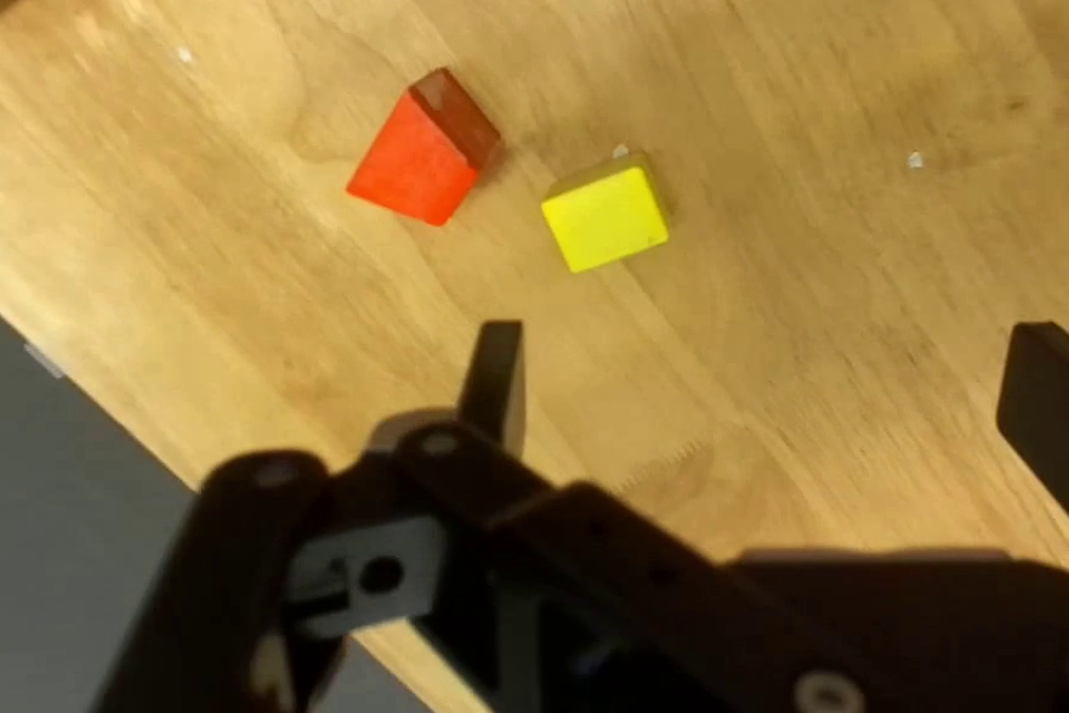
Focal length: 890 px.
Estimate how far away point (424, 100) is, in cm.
27.3
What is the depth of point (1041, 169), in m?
0.300
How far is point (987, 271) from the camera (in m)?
0.317
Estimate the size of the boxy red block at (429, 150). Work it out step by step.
True size ≈ 4.7 cm
Opposite edges: (388, 208), (469, 97)
Apparent size = sqrt((469 - 388)^2 + (208 - 97)^2) = 137 px
